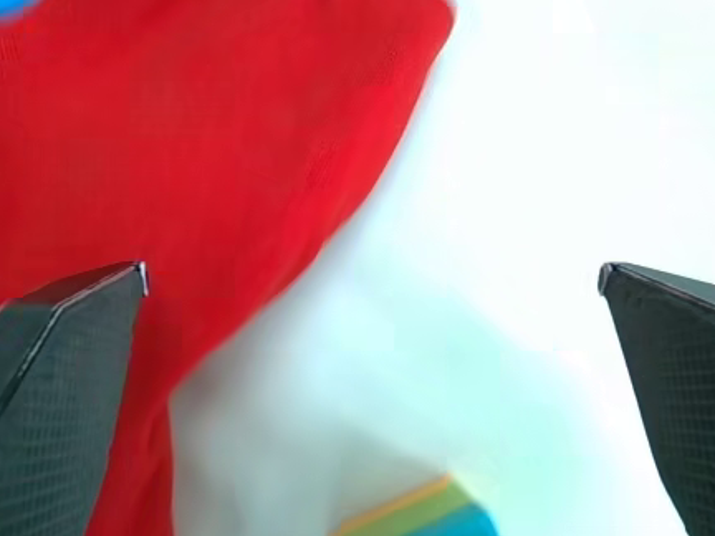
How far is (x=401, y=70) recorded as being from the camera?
0.449ft

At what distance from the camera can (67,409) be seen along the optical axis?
72mm

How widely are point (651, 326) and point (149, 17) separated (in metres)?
0.118

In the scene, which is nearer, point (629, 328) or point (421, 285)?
point (629, 328)

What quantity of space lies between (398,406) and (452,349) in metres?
0.016

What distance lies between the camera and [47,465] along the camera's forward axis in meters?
0.067

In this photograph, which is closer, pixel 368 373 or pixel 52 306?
pixel 52 306

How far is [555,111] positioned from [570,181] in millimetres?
17

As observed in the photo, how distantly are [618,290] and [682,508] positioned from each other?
3.2 centimetres

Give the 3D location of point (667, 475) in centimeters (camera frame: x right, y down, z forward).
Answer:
(4.1, 2.7, 8.7)

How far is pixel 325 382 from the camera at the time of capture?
0.134m

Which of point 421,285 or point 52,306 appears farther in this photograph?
point 421,285

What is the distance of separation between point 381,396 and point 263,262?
1.47 inches

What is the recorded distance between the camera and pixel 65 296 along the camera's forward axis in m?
0.075

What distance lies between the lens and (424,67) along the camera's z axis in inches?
5.47

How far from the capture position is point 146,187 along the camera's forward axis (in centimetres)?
12.1

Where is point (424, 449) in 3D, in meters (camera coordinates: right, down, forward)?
(0.013, 0.037, 0.134)

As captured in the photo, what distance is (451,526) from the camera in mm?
112

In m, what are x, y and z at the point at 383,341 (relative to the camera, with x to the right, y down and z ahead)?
(0.005, 0.015, 0.136)

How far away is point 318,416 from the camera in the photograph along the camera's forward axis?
134 millimetres
